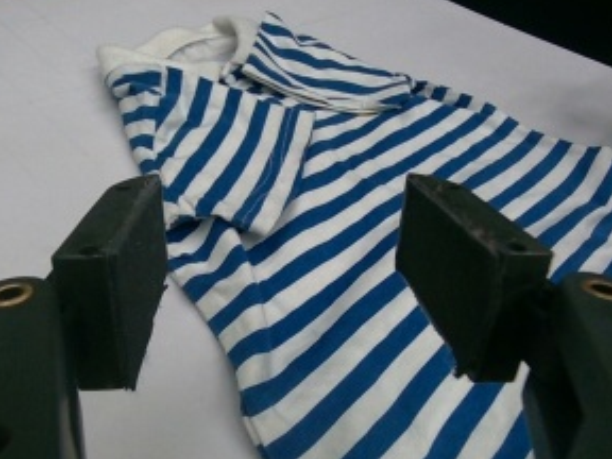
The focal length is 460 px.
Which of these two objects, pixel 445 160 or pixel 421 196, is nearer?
pixel 421 196

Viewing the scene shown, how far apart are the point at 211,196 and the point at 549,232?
0.178 m

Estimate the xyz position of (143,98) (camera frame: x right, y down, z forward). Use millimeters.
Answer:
(-90, -72, 249)

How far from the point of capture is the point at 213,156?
244 mm

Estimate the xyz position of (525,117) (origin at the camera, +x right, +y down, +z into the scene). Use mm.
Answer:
(164, -84, 365)

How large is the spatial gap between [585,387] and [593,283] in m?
0.021

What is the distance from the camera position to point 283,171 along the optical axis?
0.251 metres

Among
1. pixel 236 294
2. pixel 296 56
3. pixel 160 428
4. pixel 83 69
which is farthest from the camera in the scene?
pixel 296 56

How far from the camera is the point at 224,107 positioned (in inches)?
10.82

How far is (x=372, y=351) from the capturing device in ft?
0.608

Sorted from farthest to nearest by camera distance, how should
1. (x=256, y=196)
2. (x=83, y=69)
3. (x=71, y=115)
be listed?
(x=83, y=69) > (x=71, y=115) > (x=256, y=196)

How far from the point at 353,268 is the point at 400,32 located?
309 millimetres

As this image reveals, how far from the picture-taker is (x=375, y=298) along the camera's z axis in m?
0.201

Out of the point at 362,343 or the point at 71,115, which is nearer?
the point at 362,343

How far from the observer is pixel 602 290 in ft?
0.260

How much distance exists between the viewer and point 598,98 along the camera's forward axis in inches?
16.18

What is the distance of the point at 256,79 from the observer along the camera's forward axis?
0.301 m

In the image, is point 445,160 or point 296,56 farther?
point 296,56

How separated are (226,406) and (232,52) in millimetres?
260

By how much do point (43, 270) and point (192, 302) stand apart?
6.4cm

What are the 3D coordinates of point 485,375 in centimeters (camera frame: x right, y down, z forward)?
(3.2, 2.6, 8.6)

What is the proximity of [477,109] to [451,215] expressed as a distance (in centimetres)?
28.1

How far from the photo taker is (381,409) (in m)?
0.170
